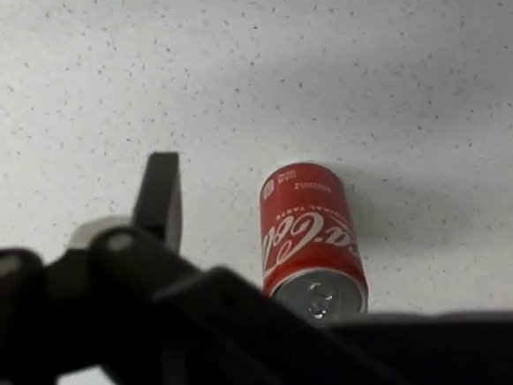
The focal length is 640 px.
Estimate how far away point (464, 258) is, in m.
0.458
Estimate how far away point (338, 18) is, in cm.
37.8
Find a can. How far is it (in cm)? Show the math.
Pixel: (310, 222)
Edges: (262, 254), (354, 232)
Apparent size = √((354 − 262)² + (254 − 232)²) = 95 px
Actual size ≈ 5.4 cm
Depth = focal length × actual size / apparent size = 640 × 5.4 / 95 = 36.4 cm
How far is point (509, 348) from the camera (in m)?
0.088
